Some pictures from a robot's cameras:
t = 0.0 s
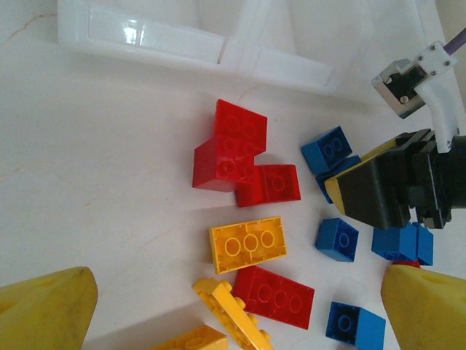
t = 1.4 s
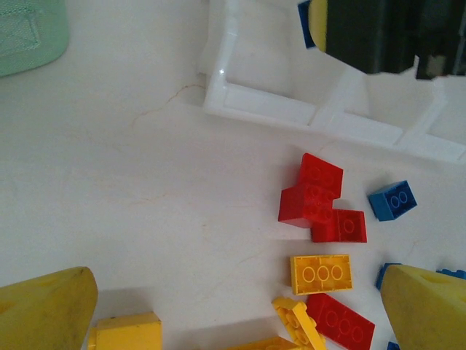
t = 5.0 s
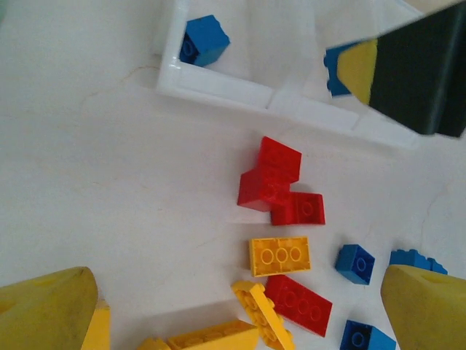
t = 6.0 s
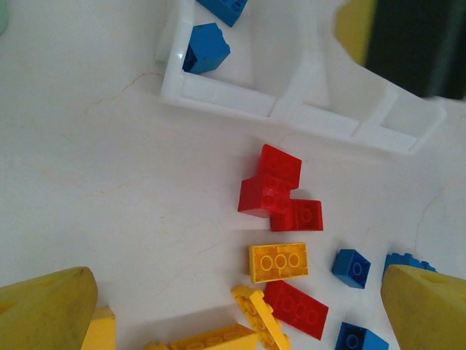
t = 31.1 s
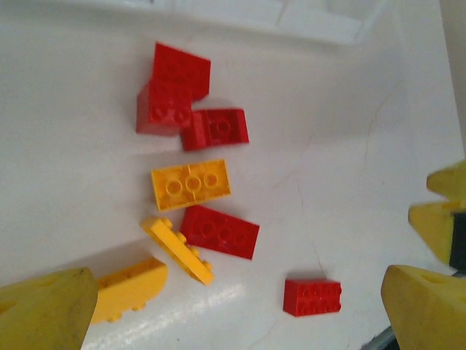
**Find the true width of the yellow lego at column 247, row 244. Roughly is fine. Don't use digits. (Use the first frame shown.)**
Thirty-two millimetres.

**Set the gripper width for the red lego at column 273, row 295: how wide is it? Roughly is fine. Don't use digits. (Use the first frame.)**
Thirty-one millimetres.

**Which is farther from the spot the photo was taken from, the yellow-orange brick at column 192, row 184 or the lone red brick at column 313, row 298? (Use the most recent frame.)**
The lone red brick.

